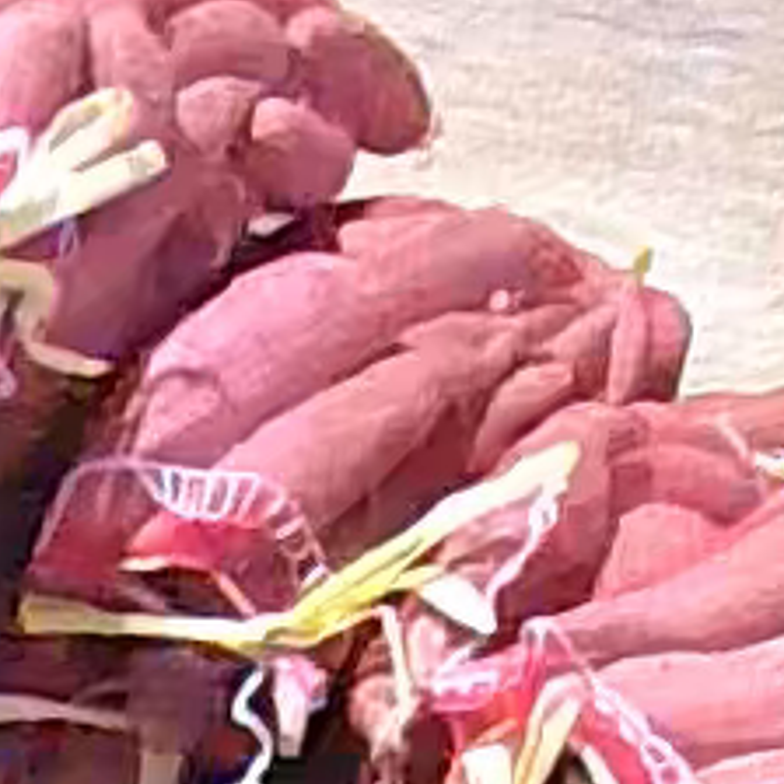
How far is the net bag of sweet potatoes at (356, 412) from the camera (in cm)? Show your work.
Opposite edges: (24, 602), (642, 266)
Real size ≈ 26.9 cm
Apparent size = sqrt((642 - 24)^2 + (602 - 266)^2) = 703 px
Focal length ≈ 2060 px
Depth = focal length * real size / apparent size = 2060 * 26.9 / 703 = 78.8 cm
